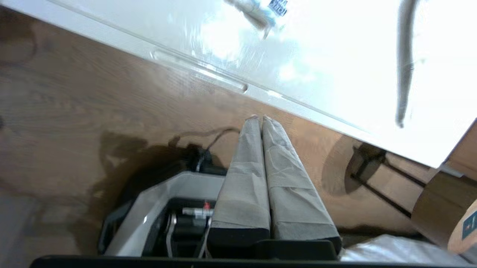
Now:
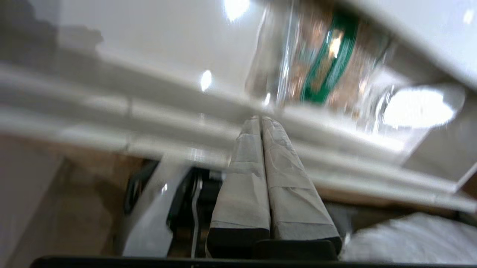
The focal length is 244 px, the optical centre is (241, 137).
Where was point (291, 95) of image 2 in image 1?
hidden
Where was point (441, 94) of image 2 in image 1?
hidden
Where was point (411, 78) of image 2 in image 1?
hidden
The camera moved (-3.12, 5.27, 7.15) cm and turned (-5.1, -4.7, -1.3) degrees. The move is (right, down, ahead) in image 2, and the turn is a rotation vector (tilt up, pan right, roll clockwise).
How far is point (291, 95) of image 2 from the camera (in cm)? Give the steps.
Match in image 1: hidden, so can't triangulate
Depth ≈ 49.8 cm
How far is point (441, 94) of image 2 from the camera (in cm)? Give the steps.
Match in image 1: hidden, so can't triangulate
Depth ≈ 65.6 cm
